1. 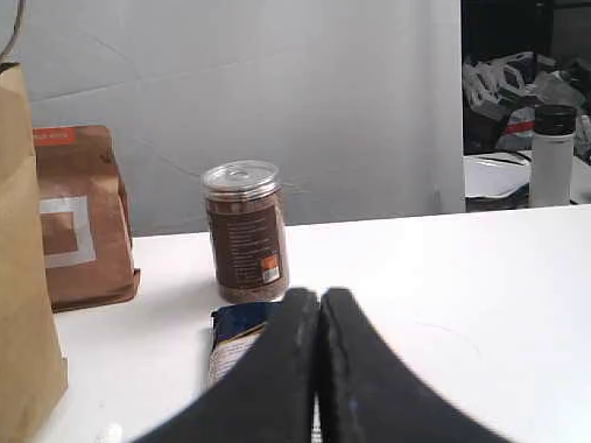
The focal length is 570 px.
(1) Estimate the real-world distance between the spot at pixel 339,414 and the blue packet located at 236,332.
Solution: roughly 0.425 metres
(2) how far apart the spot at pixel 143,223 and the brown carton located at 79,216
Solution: roughly 0.459 metres
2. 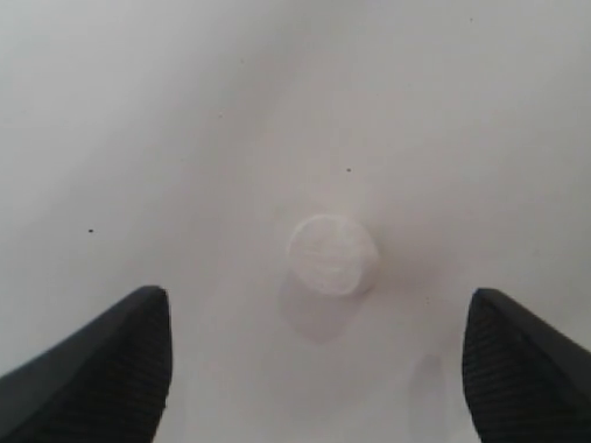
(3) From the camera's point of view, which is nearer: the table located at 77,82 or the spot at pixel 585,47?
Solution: the spot at pixel 585,47
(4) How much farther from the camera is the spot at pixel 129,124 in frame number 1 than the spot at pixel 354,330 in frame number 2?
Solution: 0.791 metres
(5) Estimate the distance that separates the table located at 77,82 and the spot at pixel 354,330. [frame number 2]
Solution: roughly 0.111 metres
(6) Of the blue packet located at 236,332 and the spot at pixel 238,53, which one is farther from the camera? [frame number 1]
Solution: the spot at pixel 238,53
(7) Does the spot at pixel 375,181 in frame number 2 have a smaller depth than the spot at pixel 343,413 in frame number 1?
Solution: no
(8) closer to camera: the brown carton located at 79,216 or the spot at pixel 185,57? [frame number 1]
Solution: the brown carton located at 79,216
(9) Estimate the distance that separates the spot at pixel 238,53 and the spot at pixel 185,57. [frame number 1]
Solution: roughly 0.084 metres
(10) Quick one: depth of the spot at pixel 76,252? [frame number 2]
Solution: roughly 0.176 metres
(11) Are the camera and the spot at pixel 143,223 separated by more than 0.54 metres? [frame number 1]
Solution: yes
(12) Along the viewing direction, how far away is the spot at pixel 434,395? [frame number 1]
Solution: roughly 0.077 metres
